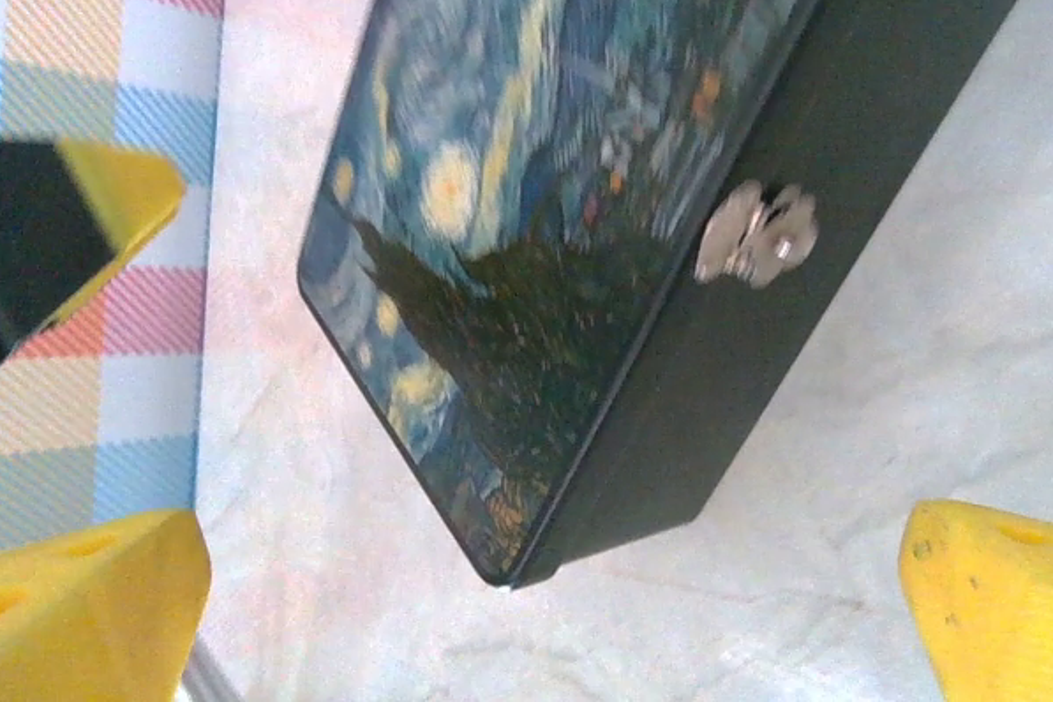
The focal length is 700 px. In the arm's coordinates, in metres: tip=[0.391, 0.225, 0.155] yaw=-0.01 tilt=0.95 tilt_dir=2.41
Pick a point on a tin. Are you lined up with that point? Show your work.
Tin: pixel (565, 85)
Spot straight below the gripper: (927, 442)
Offset right in the picture: about -0.053 m
Offset up in the picture: about 0.094 m
Picture right, in the arm's axes = (cos(yaw), sin(yaw)) = (cos(-0.01), sin(-0.01)) = (1.000, -0.010)
Picture up, in the arm's axes = (-sin(yaw), cos(yaw)) = (0.010, 1.000)
Move = offset right * picture right + offset up * picture up = -0.053 * (1.000, -0.010) + 0.094 * (0.010, 1.000) = (-0.052, 0.095) m
New position = tip + move = (0.391, 0.225) + (-0.052, 0.095) = (0.339, 0.320) m
Distance to move = sqrt((-0.052)^2 + 0.095^2) = 0.108 m
Lined up (within 0.02 m)? 0.108 >= 0.02, so no
